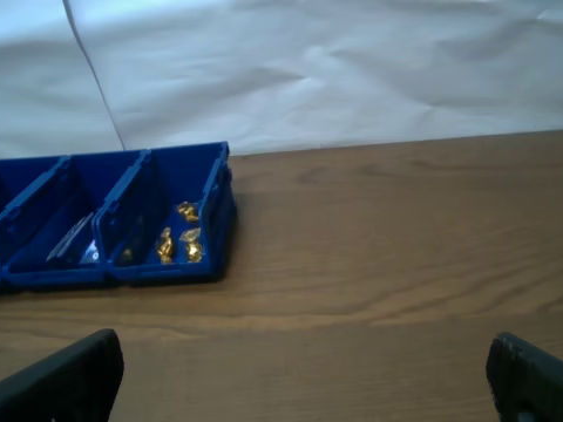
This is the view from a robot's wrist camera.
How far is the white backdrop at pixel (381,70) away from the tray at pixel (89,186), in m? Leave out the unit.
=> 0.420
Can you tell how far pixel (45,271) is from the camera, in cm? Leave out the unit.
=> 37.9
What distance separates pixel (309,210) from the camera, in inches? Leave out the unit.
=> 18.7
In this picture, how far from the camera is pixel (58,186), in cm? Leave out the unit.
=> 45.1
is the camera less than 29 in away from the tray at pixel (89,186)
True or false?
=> true
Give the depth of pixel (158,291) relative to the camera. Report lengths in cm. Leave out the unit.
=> 38.8
